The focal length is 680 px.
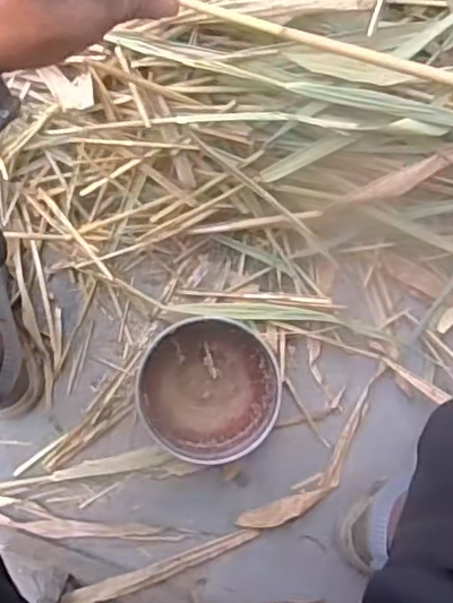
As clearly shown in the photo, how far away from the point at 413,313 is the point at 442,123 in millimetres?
242

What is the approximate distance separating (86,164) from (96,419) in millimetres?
307

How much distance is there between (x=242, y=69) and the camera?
2.229ft

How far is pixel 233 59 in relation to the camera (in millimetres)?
675

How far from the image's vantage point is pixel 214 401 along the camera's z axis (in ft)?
2.684

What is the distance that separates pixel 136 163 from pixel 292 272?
0.239m

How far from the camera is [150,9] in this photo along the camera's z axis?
0.343m

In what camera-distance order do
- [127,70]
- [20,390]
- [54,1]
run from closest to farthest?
1. [54,1]
2. [127,70]
3. [20,390]

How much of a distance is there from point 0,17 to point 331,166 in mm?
515

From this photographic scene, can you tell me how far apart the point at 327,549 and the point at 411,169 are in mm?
461

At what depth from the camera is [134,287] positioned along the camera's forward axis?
0.814 metres

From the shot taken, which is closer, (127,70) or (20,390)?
(127,70)

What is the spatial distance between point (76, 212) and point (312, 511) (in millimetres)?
459

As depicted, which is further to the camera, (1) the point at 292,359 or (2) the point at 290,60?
(1) the point at 292,359

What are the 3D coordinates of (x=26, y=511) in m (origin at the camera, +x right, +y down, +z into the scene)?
(-0.243, 0.255, 0.823)

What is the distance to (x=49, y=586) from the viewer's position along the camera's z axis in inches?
30.89

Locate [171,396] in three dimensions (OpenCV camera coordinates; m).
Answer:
(-0.067, 0.115, 0.826)

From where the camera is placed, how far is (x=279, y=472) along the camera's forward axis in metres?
0.842

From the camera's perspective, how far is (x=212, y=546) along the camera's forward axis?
0.833m

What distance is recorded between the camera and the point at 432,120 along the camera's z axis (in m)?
0.695

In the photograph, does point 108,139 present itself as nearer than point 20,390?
Yes

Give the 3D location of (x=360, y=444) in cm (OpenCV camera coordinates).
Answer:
(16.4, 17.4, 84.8)

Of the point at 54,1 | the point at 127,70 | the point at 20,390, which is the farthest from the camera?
the point at 20,390
